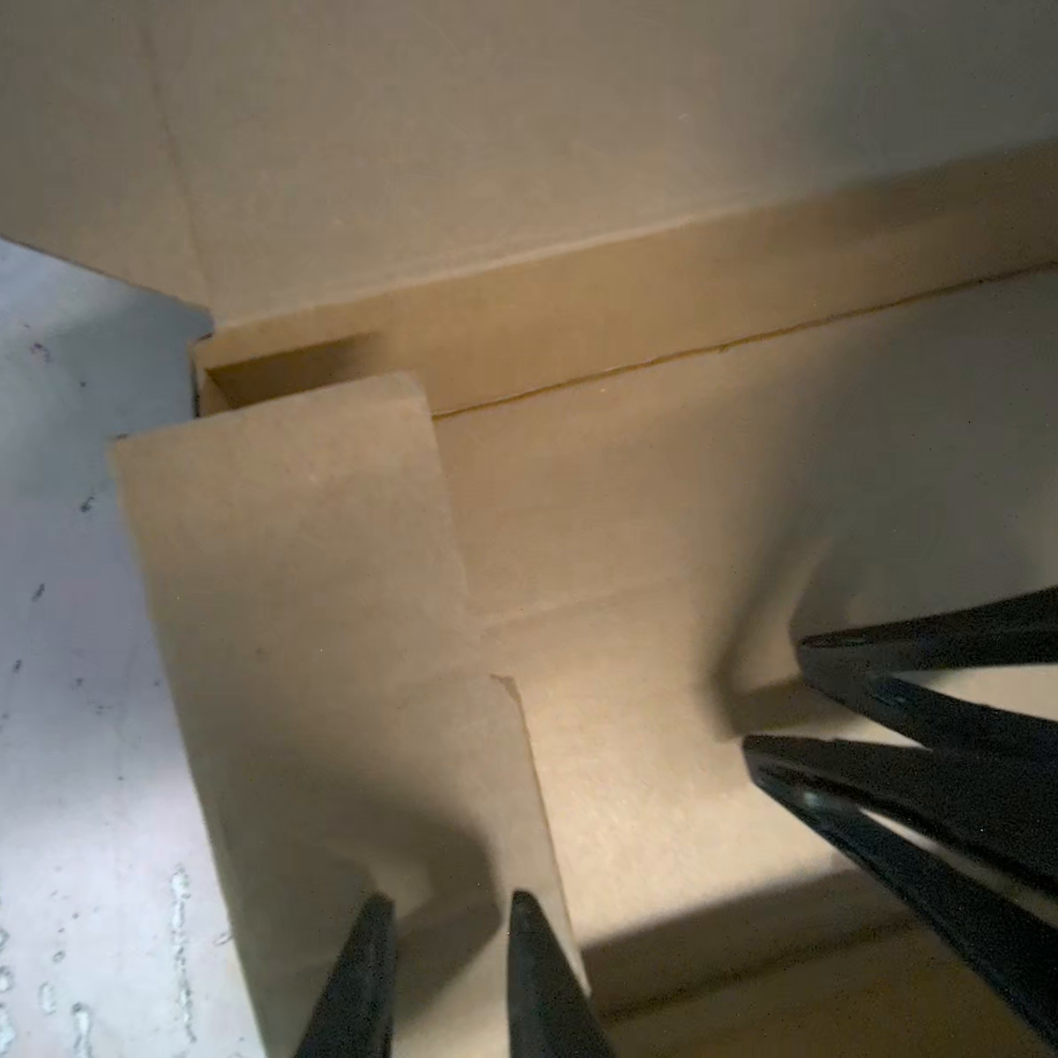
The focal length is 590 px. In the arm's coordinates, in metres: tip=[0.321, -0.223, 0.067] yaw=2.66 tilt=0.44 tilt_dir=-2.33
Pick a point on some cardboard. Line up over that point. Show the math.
Cardboard: at (353, 729)
Going straight down, the gripper lands at: (435, 905)
Gap right in the picture ~ -0.013 m
Gap up in the picture ~ 0.028 m
Picture right, in the arm's axes = (cos(yaw), sin(yaw)) = (cos(2.66), sin(2.66)) = (-0.886, 0.463)
Picture up, in the arm's axes = (-sin(yaw), cos(yaw)) = (-0.463, -0.886)
Move = gap right * picture right + gap up * picture up = -0.013 * (-0.886, 0.463) + 0.028 * (-0.463, -0.886) = (-0.001, -0.031) m
Target = tip + move = (0.321, -0.223) + (-0.001, -0.031) = (0.320, -0.254) m
Distance to move = sqrt((-0.001)**2 + (-0.031)**2) = 0.031 m
Lined up before the move (within 0.02 m)? 0.031 >= 0.02, so no
